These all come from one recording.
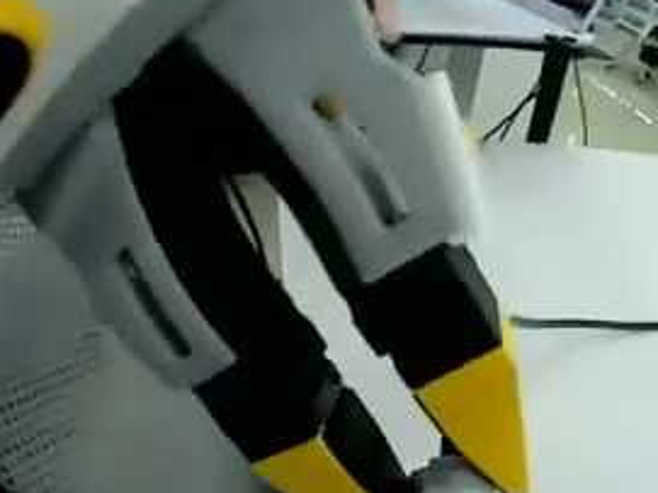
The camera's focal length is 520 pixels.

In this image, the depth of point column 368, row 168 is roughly 8.6 centimeters.
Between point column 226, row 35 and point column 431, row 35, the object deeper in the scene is point column 431, row 35.
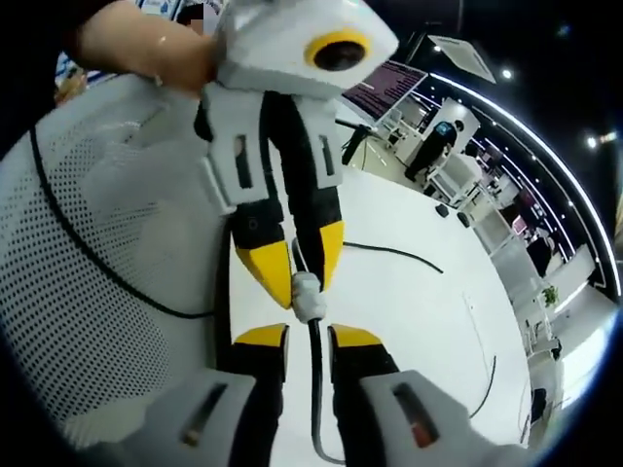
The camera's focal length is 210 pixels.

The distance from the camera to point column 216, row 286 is 23.3 centimeters.
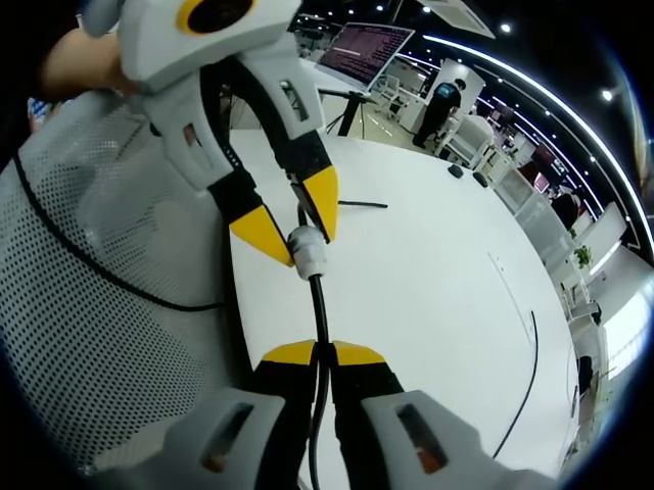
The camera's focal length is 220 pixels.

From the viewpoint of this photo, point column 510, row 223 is 69.2 centimeters away.
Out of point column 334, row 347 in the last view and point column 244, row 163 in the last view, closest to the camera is point column 334, row 347 in the last view.
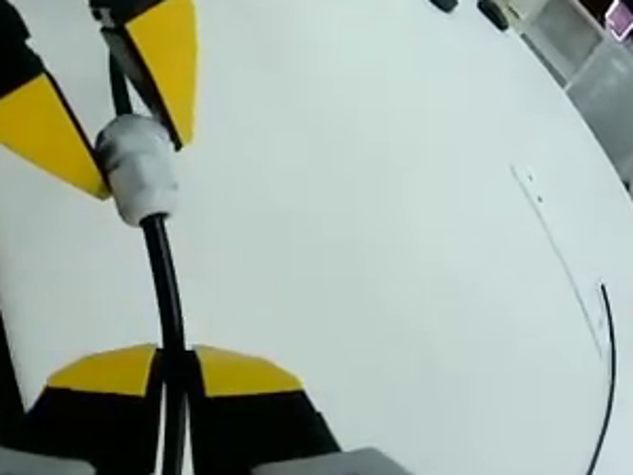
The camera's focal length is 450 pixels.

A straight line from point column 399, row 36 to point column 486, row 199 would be 26.7 centimeters long.
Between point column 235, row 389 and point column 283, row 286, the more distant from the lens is point column 283, row 286.
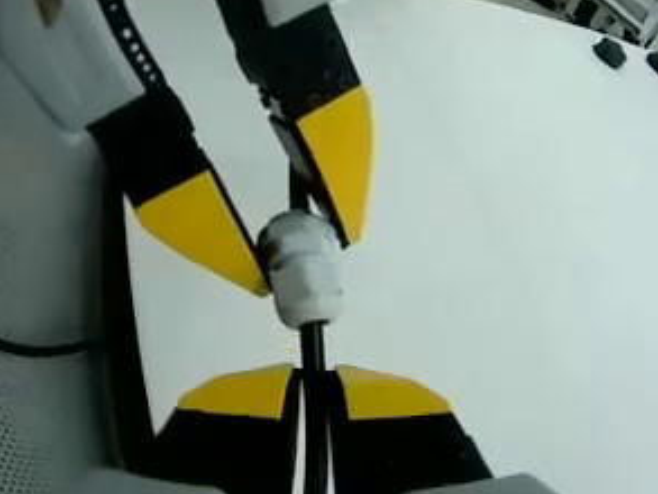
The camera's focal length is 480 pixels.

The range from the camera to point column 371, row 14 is 49.5 centimeters.
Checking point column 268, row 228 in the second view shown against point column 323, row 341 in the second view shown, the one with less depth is point column 268, row 228 in the second view shown.
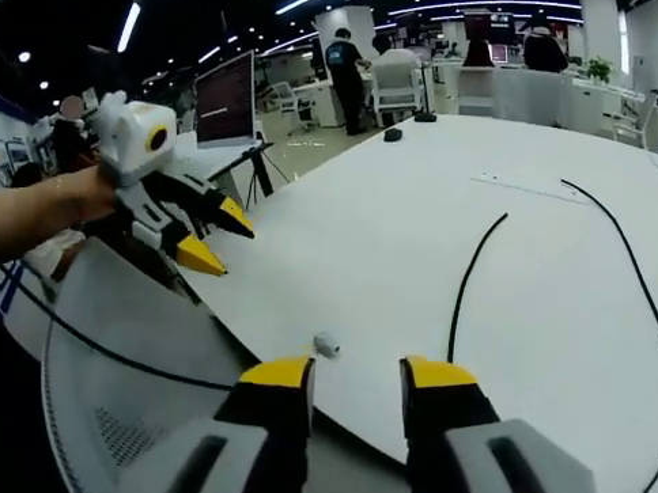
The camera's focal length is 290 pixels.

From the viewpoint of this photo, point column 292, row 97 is 441.2 centimeters away.
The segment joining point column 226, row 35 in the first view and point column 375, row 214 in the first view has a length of 4.1 centimeters.
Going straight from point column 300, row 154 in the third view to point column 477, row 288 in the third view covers 43.1 centimeters.
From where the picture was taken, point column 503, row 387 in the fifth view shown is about 28.8 centimeters away.
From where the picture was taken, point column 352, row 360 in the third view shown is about 8.8 centimeters away.
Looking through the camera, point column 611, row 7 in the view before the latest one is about 212.1 centimeters away.
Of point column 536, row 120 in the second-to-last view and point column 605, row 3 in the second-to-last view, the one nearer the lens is point column 536, row 120 in the second-to-last view.
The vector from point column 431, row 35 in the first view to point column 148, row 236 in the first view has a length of 42.4 centimeters.
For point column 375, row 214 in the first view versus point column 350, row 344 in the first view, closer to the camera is point column 375, row 214 in the first view.
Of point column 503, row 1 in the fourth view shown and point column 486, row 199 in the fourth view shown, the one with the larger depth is point column 503, row 1 in the fourth view shown.
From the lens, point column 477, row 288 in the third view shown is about 35.8 centimeters away.
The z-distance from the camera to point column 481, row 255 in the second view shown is 72.7 centimeters.
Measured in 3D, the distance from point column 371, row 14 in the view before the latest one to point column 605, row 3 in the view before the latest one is 251.3 centimeters.
